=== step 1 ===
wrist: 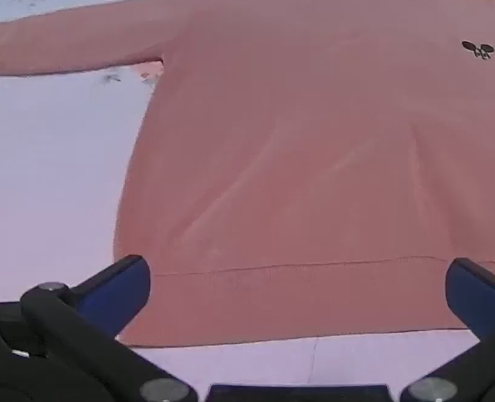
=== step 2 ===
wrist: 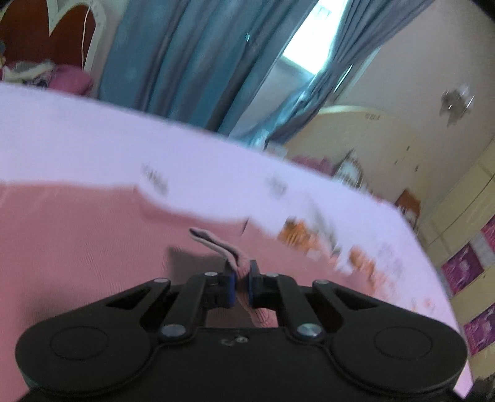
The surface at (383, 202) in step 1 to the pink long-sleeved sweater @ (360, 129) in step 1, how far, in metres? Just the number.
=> 0.088
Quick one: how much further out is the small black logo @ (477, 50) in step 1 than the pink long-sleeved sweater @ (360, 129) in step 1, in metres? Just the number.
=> 0.088
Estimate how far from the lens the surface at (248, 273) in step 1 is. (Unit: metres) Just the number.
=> 0.326
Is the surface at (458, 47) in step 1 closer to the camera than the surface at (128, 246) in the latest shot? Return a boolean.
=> False
